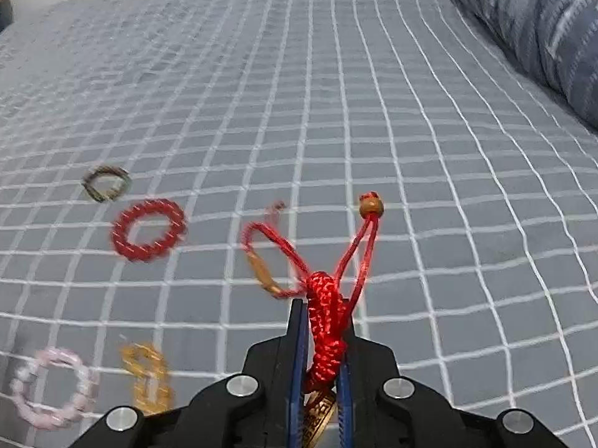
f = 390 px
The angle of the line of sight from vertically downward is 44°.
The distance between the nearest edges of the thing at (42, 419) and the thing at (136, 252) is 9.6 cm.
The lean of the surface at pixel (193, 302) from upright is 90°.
